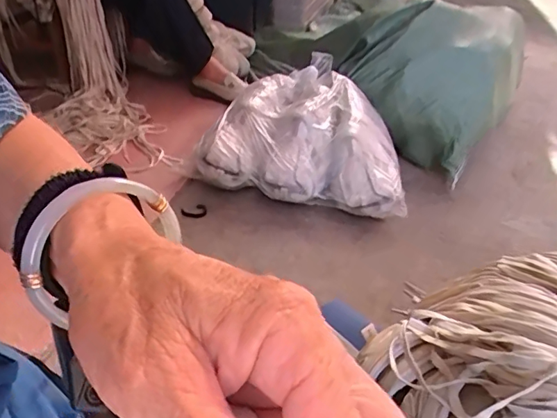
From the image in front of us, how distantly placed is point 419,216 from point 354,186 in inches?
6.13

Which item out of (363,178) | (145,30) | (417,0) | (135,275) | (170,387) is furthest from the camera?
(417,0)

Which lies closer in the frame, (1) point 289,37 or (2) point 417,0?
(2) point 417,0

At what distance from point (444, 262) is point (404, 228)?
0.365 feet

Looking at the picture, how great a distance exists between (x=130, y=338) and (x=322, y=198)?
1.01 m

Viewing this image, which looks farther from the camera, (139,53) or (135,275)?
(139,53)

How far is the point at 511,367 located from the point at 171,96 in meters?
1.41

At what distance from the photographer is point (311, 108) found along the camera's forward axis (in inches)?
47.11

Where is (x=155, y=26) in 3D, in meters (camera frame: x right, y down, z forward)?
(-0.400, -0.591, 1.604)

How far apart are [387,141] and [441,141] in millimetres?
134

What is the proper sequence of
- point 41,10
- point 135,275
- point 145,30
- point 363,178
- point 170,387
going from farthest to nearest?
point 145,30 > point 41,10 > point 363,178 > point 135,275 > point 170,387

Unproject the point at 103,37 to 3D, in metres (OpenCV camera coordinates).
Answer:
(-0.528, -0.517, 1.488)

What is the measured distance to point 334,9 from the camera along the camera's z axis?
2730mm

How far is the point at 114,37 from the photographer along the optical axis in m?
1.62

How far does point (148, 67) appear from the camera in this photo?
164.8 centimetres

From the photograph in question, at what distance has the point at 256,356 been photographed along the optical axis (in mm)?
137

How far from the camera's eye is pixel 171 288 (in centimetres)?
14.1

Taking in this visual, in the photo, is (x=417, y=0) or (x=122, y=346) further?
(x=417, y=0)

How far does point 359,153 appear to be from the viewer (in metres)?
1.13

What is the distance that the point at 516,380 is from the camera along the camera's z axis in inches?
13.99

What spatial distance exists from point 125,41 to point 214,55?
0.988 feet

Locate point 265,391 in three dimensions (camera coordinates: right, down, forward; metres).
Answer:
(-0.004, 0.051, 0.138)

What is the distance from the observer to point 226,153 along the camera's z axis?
3.702ft
